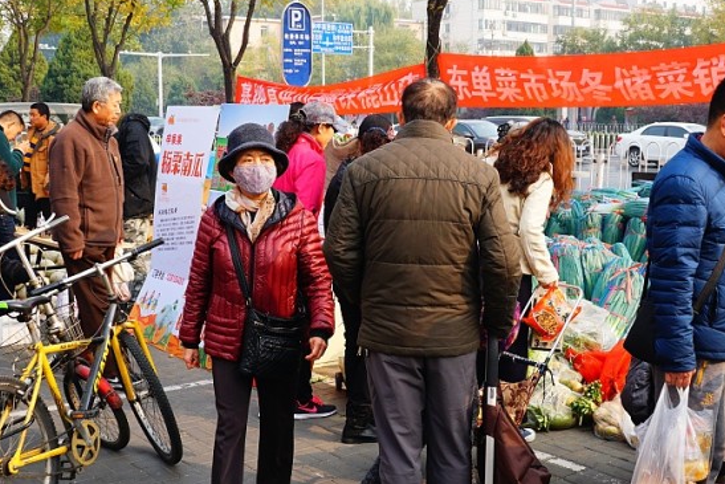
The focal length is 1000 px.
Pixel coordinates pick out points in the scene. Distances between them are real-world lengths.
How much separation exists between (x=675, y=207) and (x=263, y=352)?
67.6 inches

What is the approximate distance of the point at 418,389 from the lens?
3.79 metres

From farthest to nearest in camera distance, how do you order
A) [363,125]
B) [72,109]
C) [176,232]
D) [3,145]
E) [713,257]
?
[72,109]
[3,145]
[176,232]
[363,125]
[713,257]

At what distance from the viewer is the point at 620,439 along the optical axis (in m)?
5.73

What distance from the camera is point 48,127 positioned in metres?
9.56

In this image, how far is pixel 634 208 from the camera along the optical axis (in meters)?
8.35

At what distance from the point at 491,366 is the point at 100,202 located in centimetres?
310

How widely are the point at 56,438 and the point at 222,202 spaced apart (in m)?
1.32

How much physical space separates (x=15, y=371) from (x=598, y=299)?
4280 mm

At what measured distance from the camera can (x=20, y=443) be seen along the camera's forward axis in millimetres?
4305

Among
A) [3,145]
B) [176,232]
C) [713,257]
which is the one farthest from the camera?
[3,145]

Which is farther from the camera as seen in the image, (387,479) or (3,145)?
(3,145)

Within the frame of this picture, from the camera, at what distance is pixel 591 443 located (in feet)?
18.7

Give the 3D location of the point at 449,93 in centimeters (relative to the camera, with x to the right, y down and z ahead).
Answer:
(35, -59, 394)

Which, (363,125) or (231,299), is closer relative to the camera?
(231,299)

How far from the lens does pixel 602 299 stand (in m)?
7.28

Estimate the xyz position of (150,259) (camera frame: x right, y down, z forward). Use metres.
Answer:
(-1.78, 0.15, 8.44)

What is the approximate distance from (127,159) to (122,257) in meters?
3.88

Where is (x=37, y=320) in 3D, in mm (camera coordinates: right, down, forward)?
(-1515, 366, 4683)

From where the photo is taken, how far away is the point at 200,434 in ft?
19.4

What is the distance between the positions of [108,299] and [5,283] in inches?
21.4

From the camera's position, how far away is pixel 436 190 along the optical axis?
3.65 metres
